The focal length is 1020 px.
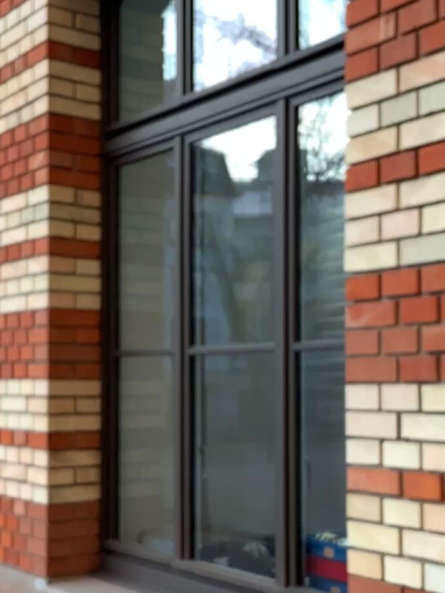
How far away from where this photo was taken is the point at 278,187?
328 centimetres

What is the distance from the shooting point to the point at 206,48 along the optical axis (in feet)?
13.3

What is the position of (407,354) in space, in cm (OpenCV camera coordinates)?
(45, 14, 247)

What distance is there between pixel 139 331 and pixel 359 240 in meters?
1.88

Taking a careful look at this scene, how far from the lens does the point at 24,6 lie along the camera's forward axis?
441 cm

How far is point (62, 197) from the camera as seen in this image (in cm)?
416

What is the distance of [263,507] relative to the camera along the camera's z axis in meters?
3.33

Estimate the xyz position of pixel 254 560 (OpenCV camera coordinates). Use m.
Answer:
(0.11, 0.90, 3.44)

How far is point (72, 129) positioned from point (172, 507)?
5.37 ft

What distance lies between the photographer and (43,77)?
13.9ft

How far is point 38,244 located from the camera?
13.9 ft

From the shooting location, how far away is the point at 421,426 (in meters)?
2.42

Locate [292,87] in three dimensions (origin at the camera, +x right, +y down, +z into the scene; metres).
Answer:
(0.22, -0.66, 3.27)

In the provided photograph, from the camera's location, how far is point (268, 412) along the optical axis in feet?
10.7
